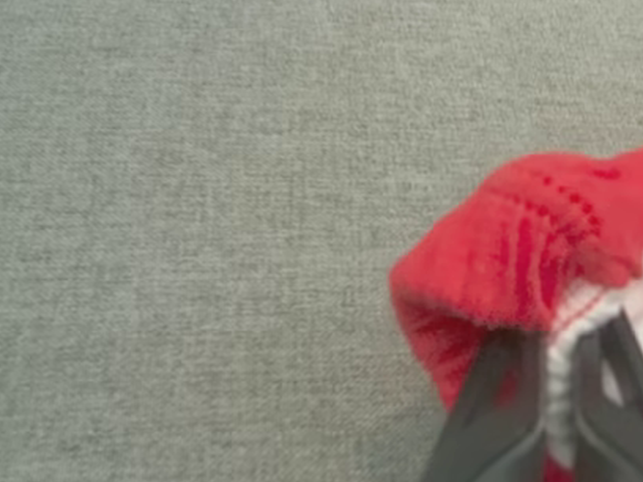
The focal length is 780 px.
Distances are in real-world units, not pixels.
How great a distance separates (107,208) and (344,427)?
6.9 centimetres

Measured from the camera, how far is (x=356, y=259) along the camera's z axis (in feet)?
0.545

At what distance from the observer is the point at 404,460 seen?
0.140 m

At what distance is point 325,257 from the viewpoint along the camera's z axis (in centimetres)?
16.6

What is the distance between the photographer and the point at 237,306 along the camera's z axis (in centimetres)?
16.1

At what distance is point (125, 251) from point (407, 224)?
57mm

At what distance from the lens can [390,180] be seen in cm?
17.9

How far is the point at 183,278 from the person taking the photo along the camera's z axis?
0.542 feet

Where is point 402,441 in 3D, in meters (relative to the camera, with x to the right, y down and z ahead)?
(0.015, 0.037, 0.142)

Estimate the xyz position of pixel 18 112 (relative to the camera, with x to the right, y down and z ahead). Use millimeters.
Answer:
(-64, -28, 193)

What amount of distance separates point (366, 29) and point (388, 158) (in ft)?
0.157

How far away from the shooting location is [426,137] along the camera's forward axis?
0.186 m

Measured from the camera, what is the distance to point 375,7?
219 mm

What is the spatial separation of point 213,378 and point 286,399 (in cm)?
1.4

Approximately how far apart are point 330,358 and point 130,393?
0.035 m

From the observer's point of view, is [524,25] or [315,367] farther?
[524,25]

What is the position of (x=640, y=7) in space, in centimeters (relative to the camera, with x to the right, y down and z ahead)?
(9.6, -7.2, 22.3)

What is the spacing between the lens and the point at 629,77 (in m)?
0.200
